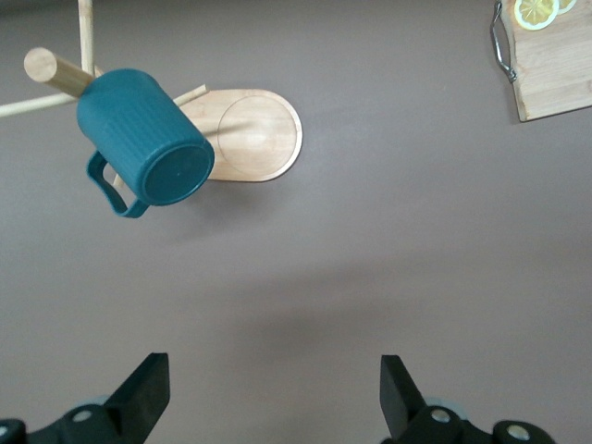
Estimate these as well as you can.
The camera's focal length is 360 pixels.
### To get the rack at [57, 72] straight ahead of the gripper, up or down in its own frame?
up

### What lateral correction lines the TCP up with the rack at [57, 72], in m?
0.171 to the left

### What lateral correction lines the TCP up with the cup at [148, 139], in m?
0.105 to the left

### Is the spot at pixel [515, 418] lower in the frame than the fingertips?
yes

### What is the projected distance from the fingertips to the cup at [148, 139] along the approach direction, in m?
0.119

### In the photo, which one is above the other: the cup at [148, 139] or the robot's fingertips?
the cup at [148, 139]

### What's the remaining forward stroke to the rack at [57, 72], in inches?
4.6

